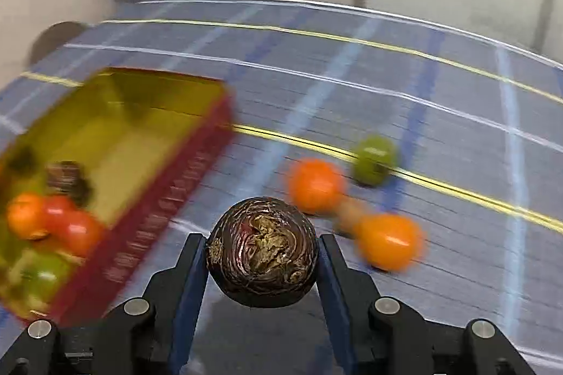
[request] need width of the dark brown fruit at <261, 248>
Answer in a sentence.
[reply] That'd be about 38 millimeters.
